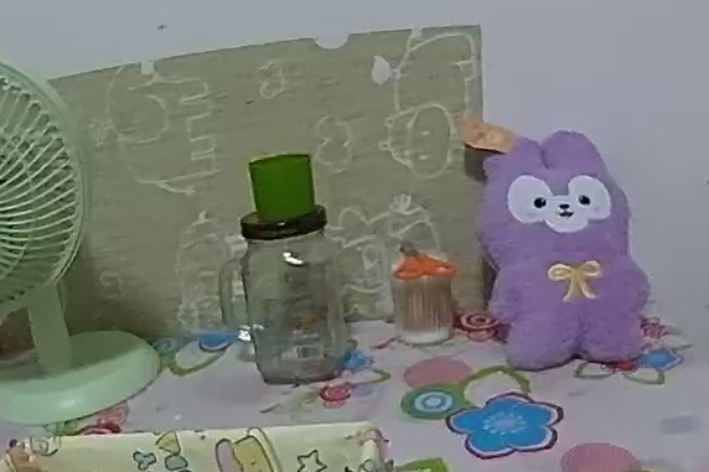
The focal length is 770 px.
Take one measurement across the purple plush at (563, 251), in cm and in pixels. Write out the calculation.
Real size ≈ 11.7 cm
Edges: (494, 262), (627, 241)
Apparent size = √((627 − 494)² + (262 − 241)²) = 135 px
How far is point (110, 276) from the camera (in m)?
0.758
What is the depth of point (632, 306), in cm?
61.7
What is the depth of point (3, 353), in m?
0.771
